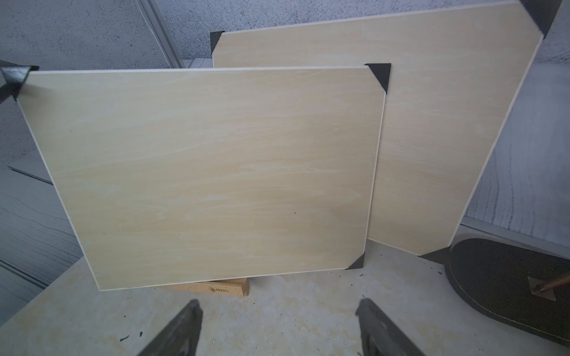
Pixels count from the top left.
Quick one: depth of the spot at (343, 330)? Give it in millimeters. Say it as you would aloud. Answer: Three hundred eight millimetres
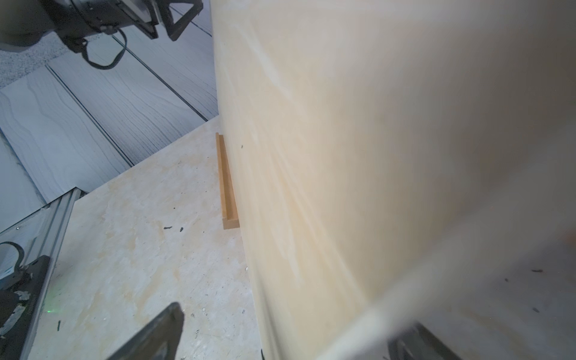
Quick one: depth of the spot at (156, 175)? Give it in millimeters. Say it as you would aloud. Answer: Four hundred forty-seven millimetres
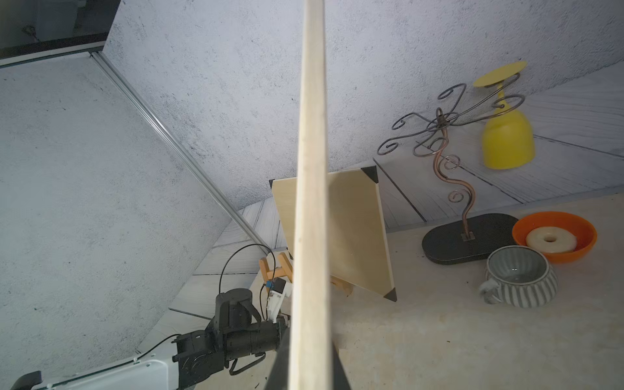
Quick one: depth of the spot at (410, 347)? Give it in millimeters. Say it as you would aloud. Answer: Four hundred sixty-one millimetres
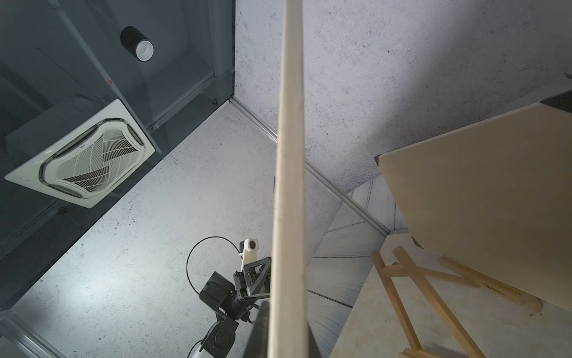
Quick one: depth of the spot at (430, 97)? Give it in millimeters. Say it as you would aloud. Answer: Four hundred ninety-three millimetres
